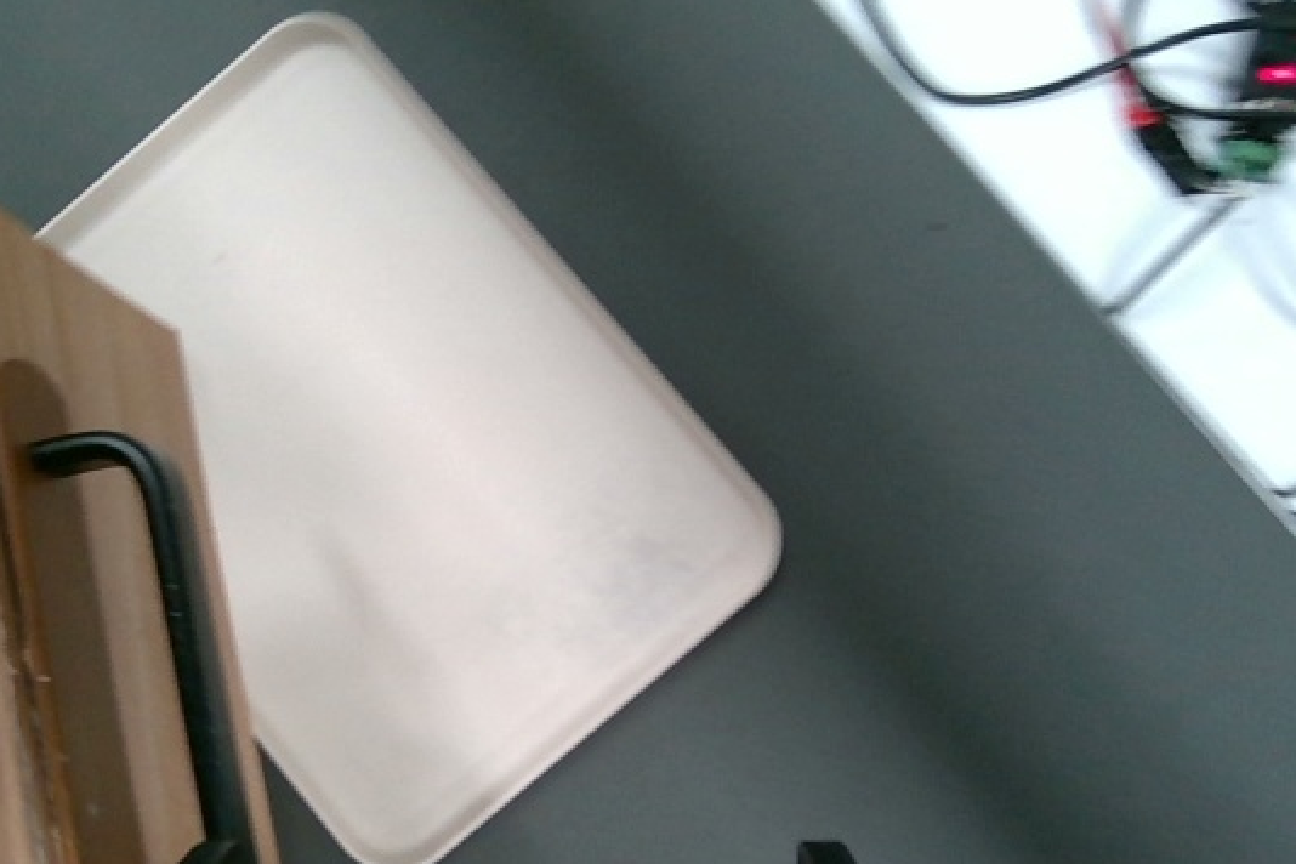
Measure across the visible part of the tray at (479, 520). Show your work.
Actual size ≈ 39.3 cm
Edge pixels: (122, 163), (598, 723)
Size in pixels = √((598 - 122)² + (723 - 163)²) = 735 px
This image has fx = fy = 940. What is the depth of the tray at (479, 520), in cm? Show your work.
Depth = focal length · actual size / size in pixels = 940 · 39.3 / 735 = 50.3 cm
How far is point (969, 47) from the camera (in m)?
0.475
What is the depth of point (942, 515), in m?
0.466
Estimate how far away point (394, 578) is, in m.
0.482
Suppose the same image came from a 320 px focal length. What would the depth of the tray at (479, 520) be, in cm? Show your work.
Depth = focal length · actual size / size in pixels = 320 · 39.3 / 735 = 17.1 cm
